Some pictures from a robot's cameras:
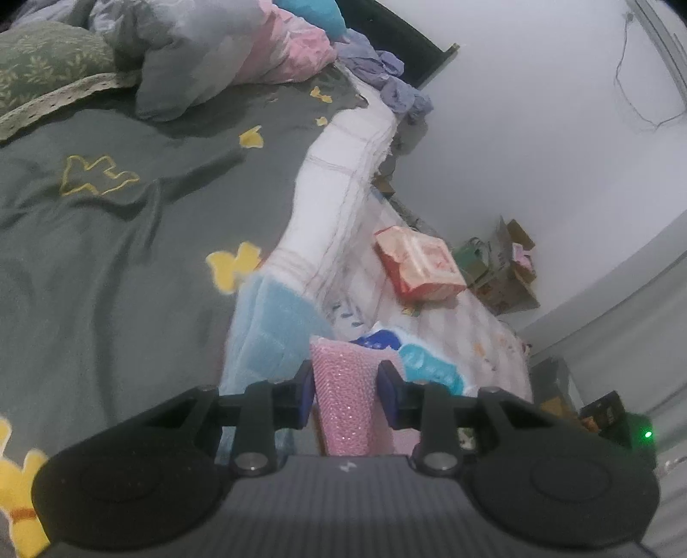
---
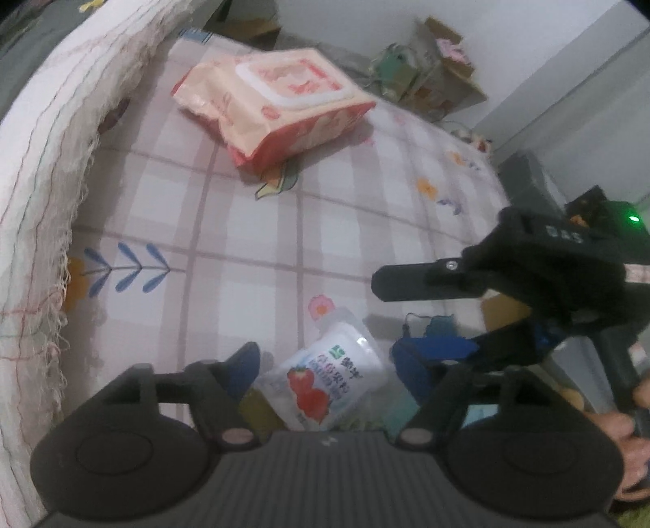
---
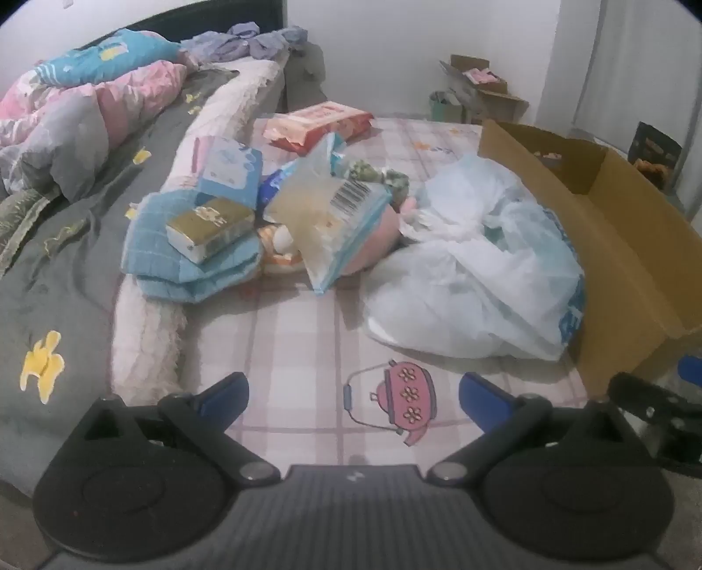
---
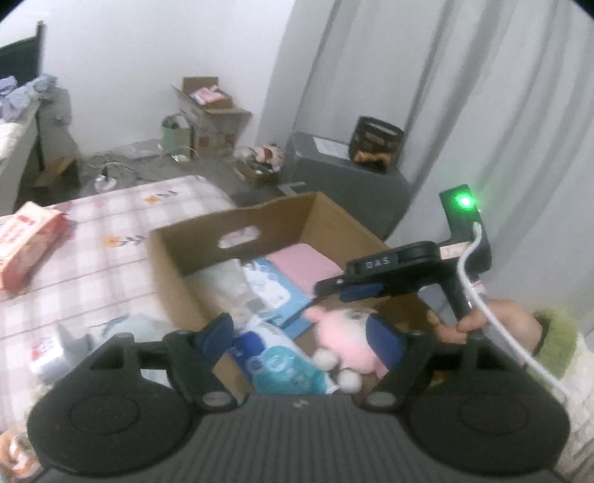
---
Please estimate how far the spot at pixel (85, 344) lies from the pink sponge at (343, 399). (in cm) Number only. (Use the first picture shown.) 14
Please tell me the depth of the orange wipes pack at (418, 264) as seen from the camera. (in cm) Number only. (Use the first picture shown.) 46
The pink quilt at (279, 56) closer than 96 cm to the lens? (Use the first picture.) yes
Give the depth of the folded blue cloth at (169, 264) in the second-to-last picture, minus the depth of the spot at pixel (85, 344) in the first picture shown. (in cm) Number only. 14
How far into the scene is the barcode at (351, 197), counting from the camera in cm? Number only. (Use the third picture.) 24
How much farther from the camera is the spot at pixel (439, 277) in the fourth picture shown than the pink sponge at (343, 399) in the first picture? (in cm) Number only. 11
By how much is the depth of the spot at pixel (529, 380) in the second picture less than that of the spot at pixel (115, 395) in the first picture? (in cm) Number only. 5
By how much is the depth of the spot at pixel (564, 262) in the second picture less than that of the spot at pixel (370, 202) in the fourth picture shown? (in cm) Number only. 110
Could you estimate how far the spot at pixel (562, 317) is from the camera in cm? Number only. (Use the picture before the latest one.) 22
